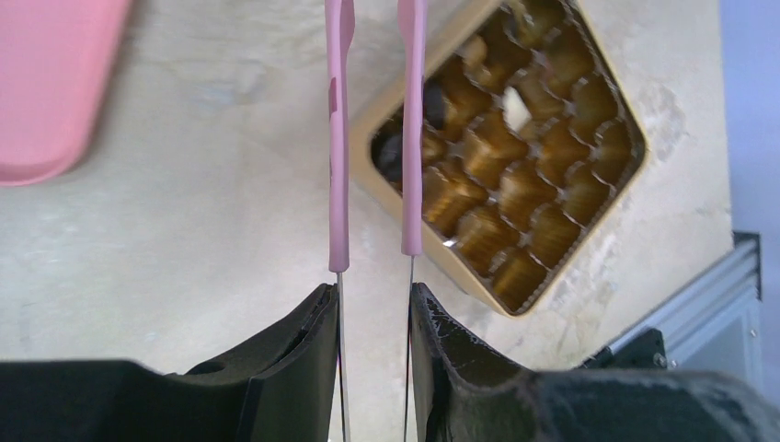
distance from fingertips to the gold gridded box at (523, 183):
17.9 cm
the pink tray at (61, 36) side relative to gripper (left/right):
left
the pink tray depth along approach from the fingertips:
12.3 cm
